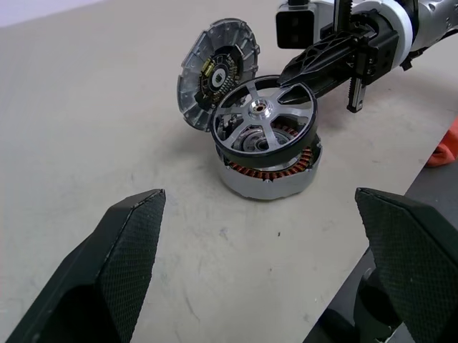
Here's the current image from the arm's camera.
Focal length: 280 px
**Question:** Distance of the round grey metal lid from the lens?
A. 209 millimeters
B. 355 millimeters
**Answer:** A

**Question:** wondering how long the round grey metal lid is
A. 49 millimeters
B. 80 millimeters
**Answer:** B

